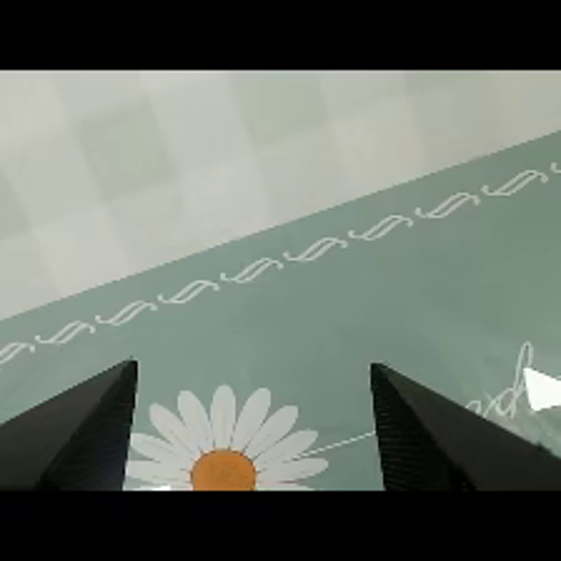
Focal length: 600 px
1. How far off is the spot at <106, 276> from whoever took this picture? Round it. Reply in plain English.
I'd estimate 0.31 meters.
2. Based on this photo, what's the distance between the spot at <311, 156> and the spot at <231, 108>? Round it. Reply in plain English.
Straight line: 0.04 meters.
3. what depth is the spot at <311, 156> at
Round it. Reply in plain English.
Somewhere near 0.29 meters.
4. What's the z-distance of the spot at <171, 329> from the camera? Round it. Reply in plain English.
Around 0.32 meters.
